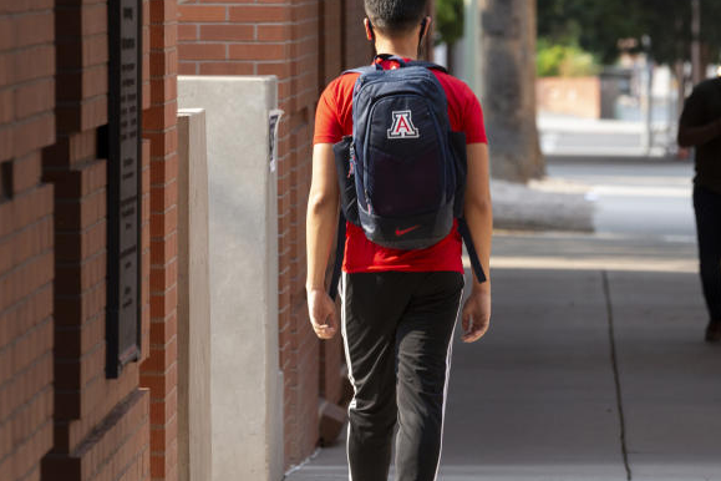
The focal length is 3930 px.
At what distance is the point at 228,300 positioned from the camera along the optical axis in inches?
524

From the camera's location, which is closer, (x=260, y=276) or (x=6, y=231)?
(x=6, y=231)

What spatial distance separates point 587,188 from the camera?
59.6 meters

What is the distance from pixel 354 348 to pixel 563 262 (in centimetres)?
2495

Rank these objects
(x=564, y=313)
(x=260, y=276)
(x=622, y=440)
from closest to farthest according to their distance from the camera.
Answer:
(x=260, y=276) → (x=622, y=440) → (x=564, y=313)

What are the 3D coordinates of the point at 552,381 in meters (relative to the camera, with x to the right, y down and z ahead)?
(1.08, 0.79, 22.01)

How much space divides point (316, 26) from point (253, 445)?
13.4ft

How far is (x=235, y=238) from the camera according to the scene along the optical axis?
1333cm

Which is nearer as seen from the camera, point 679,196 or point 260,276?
point 260,276

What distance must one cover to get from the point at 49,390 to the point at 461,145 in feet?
11.1

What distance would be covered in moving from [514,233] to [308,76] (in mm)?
29614

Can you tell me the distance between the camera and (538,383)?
2194 centimetres

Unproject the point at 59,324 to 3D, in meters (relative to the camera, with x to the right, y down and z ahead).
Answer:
(-0.58, 0.16, 7.63)

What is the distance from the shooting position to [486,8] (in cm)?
5737

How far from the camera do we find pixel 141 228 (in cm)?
883

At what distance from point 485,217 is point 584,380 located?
1138cm

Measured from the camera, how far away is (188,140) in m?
10.5

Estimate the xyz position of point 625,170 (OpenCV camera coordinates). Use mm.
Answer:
(4788, -1270, 70841)

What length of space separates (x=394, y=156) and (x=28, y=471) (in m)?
3.49

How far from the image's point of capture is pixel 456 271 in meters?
10.9

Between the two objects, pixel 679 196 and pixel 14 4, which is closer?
pixel 14 4

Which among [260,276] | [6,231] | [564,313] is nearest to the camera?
[6,231]

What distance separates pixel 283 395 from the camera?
48.3 feet
